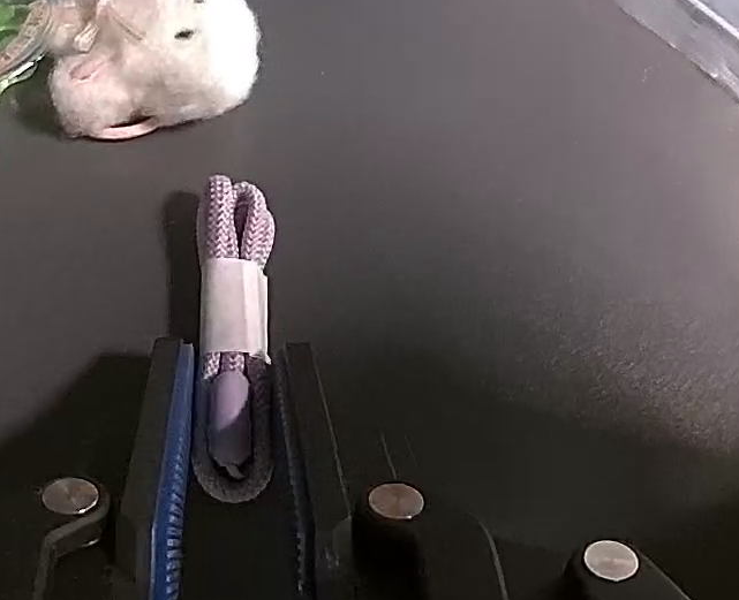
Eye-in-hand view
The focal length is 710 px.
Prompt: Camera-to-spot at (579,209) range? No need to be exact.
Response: approx. 171mm

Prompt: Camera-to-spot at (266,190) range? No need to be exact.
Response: approx. 153mm

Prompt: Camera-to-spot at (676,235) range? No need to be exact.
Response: approx. 175mm

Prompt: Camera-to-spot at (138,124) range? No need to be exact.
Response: approx. 147mm

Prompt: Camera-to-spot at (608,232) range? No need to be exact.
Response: approx. 170mm

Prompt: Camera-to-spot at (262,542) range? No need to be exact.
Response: approx. 122mm

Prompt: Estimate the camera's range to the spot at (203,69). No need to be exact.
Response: approx. 135mm

